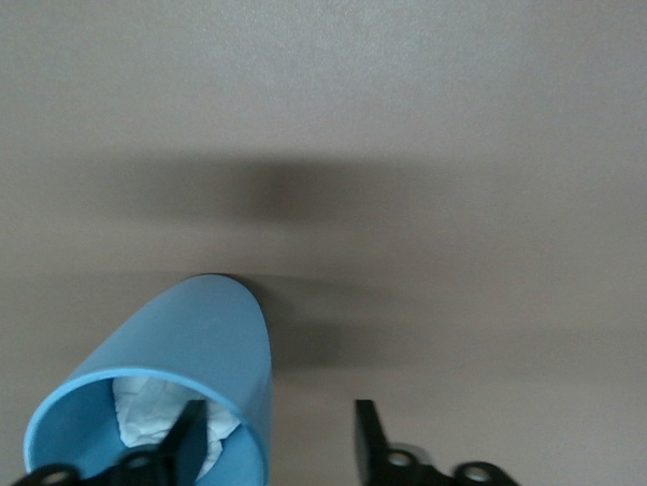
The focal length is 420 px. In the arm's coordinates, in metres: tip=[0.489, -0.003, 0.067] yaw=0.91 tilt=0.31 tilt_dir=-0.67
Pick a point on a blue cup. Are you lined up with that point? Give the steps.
Blue cup: at (199, 338)
Where the gripper would land: (280, 420)
Gap right in the picture: about -0.027 m
Gap up in the picture: about 0.038 m
Picture right, in the arm's axes = (cos(yaw), sin(yaw)) = (cos(0.91), sin(0.91)) = (0.614, 0.790)
Picture up, in the arm's axes = (-sin(yaw), cos(yaw)) = (-0.790, 0.614)
Move = gap right * picture right + gap up * picture up = -0.027 * (0.614, 0.790) + 0.038 * (-0.790, 0.614) = (-0.047, 0.002) m
New position = tip + move = (0.489, -0.003) + (-0.047, 0.002) = (0.442, -0.001) m
Length of the move = sqrt((-0.047)^2 + 0.002^2) = 0.047 m
Lined up (within 0.02 m)? 0.047 >= 0.02, so no
